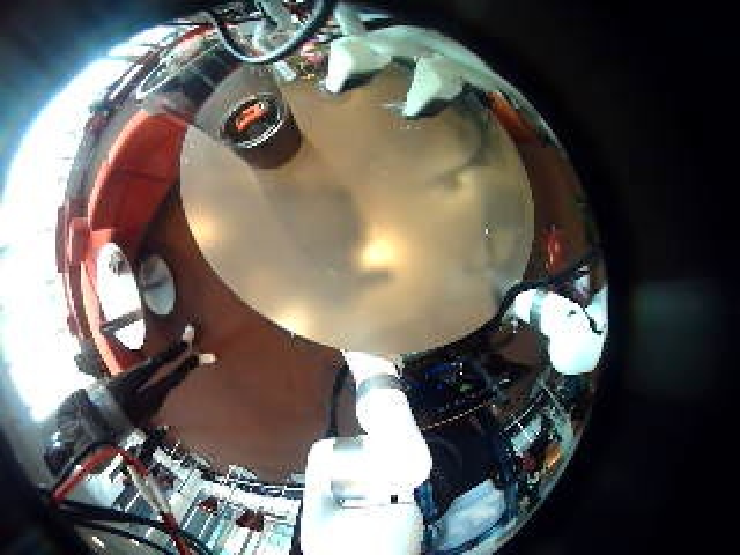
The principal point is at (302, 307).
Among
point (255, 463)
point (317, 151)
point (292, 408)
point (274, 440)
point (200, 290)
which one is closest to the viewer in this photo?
point (317, 151)

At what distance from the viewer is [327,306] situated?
0.33m

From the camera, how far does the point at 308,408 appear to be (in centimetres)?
145.6

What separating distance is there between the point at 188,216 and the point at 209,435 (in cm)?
313.9

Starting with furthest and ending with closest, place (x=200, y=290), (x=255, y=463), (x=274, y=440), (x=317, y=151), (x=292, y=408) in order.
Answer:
(x=255, y=463) → (x=274, y=440) → (x=292, y=408) → (x=200, y=290) → (x=317, y=151)

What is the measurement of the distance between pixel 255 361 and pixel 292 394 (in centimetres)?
44.0

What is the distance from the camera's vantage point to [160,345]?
1.73 meters

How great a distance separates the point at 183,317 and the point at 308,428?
5.501 feet

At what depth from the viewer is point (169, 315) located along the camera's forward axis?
1529mm

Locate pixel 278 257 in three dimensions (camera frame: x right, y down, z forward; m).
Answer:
(-0.042, -0.095, 0.318)

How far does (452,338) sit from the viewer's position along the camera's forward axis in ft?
0.95

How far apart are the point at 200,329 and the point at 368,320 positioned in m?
1.58

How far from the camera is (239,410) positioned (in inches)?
66.81

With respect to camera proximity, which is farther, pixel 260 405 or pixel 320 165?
pixel 260 405

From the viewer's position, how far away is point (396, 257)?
27.3 centimetres

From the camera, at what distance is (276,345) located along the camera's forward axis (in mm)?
1325

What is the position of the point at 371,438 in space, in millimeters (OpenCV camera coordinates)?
(96, 178, 190)

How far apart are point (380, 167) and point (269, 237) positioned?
239 millimetres

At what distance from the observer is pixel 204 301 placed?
1367 mm

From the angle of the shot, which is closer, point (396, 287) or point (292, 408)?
point (396, 287)

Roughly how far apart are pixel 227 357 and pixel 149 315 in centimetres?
119.1

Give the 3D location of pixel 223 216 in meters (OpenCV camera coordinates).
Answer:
(-0.159, -0.188, 0.311)
